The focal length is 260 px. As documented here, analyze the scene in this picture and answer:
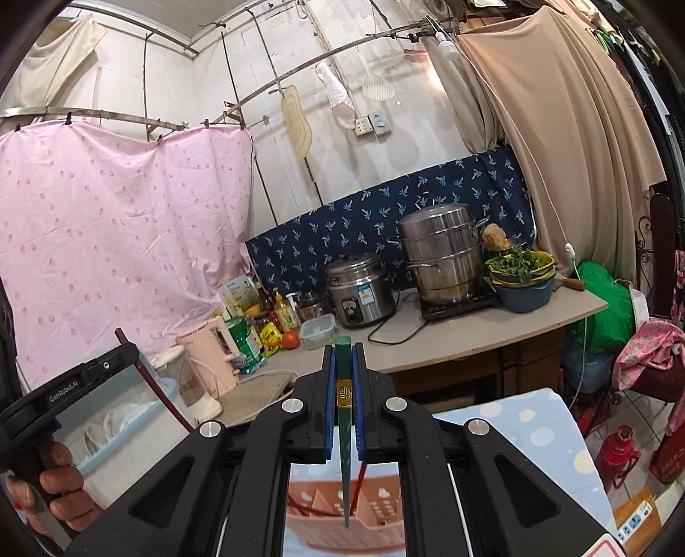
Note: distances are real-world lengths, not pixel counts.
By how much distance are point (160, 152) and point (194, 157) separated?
0.18 meters

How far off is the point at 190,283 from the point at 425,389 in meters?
0.99

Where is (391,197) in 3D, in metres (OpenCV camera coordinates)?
(0.212, -0.406, 1.132)

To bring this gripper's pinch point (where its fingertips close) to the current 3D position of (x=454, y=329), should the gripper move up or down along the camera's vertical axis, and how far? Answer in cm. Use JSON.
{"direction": "down", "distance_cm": 9.5}

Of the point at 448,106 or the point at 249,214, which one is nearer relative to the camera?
the point at 448,106

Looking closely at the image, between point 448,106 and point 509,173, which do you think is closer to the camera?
point 509,173

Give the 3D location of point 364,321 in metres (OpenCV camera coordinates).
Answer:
(0.077, 0.129, 1.021)

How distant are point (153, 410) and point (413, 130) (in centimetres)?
146.8

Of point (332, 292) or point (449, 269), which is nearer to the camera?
point (449, 269)

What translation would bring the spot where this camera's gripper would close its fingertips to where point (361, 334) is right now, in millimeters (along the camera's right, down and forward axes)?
(65, 140, 867)

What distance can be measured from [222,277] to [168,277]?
385 mm

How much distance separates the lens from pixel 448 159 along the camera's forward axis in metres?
1.13

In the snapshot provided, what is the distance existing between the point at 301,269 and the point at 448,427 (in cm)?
132.9

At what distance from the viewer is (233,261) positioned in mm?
1271

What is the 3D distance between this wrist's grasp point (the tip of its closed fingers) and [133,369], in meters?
0.74

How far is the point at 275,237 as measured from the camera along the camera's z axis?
133.2 cm

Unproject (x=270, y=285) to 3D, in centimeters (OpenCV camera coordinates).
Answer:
(-40.4, -1.0, 142.5)

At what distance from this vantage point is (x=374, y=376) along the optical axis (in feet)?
0.31

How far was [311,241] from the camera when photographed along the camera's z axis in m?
1.29

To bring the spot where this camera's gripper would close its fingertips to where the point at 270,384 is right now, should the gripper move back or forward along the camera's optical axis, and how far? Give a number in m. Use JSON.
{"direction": "forward", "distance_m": 0.644}

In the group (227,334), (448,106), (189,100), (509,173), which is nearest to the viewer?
(227,334)

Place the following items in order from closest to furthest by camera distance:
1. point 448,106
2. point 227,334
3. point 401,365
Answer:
point 401,365 → point 227,334 → point 448,106

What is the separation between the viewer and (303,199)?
1343 mm

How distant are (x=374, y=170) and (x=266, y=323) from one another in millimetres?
898

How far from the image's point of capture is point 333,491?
0.29 m

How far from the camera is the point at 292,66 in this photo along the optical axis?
110.4 centimetres

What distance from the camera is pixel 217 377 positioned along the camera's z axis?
2.537 feet
